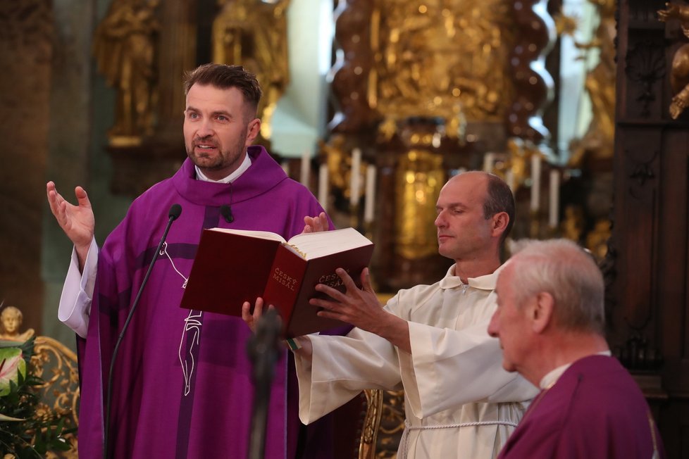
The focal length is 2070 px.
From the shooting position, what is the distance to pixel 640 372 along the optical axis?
949 cm

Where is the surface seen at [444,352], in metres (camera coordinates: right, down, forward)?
(0.33, 0.40, 6.80)

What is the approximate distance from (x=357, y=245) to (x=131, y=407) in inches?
66.4

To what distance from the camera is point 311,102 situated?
20.9 meters

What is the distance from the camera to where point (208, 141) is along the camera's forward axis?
7398 mm

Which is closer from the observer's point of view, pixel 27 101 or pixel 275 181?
pixel 275 181

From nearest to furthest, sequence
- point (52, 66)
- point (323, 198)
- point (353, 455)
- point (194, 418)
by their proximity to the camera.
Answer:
point (194, 418) < point (353, 455) < point (323, 198) < point (52, 66)

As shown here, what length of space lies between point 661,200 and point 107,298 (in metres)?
3.23

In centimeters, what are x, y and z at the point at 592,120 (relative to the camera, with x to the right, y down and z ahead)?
(226, -100, 1887)

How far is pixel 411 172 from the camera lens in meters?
17.3

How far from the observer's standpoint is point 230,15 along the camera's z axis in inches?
752

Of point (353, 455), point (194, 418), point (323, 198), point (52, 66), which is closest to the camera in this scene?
point (194, 418)

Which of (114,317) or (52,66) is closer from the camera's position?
(114,317)

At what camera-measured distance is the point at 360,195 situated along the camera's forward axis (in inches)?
705

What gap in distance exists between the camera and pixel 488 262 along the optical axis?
7359 mm

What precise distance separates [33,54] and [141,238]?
434 inches

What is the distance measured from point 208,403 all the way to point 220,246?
1.13 meters

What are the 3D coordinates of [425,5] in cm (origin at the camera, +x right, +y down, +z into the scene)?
(74, -205, 1895)

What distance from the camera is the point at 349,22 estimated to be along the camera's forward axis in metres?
19.3

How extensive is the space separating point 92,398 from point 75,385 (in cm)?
331

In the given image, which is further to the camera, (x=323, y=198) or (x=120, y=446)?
(x=323, y=198)

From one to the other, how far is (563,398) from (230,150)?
2822 millimetres

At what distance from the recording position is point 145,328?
25.2 feet
